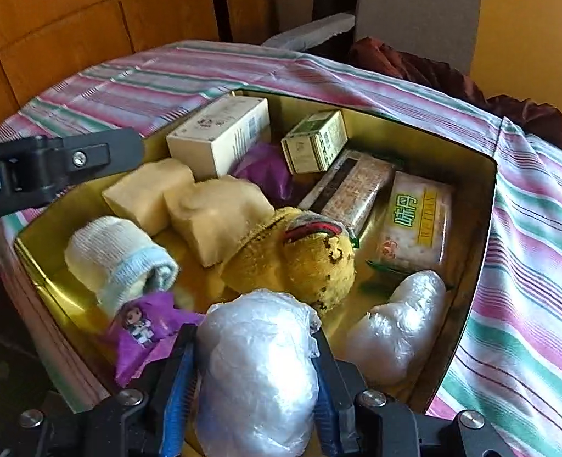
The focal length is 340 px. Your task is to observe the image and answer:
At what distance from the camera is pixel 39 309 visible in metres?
0.214

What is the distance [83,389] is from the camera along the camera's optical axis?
0.570 feet

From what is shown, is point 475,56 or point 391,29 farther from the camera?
point 391,29

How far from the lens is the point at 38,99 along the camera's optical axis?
60.2 centimetres

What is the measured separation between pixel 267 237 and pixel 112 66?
2.350ft

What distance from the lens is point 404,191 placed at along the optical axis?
0.792 feet

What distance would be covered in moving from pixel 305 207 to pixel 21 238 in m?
0.218

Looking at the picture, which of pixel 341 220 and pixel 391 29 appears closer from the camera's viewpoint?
pixel 341 220

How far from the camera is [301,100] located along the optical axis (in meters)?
0.309

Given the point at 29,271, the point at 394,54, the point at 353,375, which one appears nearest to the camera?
the point at 353,375

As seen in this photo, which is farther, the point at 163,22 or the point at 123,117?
the point at 163,22

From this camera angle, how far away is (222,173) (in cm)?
27.7

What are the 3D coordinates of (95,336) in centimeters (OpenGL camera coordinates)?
(-12.5, -7.3, -19.7)

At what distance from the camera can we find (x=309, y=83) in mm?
452

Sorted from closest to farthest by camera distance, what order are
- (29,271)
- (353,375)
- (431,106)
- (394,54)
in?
1. (353,375)
2. (29,271)
3. (431,106)
4. (394,54)

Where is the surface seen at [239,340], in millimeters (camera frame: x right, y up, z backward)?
(-12, -32, -93)

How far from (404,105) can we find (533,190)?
19.7cm

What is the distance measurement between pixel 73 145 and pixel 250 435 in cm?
11.0

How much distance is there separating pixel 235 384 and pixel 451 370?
14.7 centimetres

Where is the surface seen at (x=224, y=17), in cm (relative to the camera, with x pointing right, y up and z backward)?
(-18.8, 77.4, -105.1)

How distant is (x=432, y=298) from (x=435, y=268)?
0.138ft

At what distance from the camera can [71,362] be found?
0.185 meters

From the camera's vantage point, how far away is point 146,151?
28.0 cm
